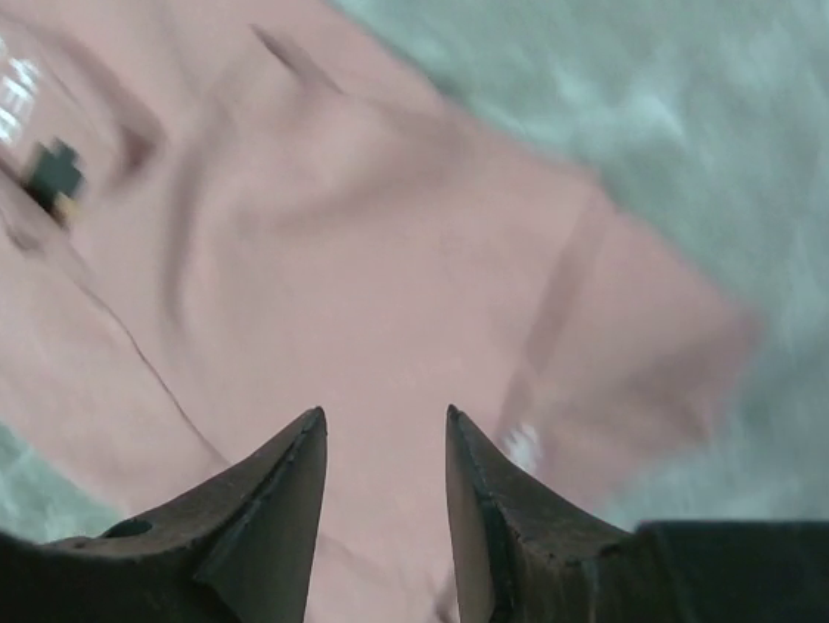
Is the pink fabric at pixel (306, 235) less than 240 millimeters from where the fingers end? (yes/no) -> yes
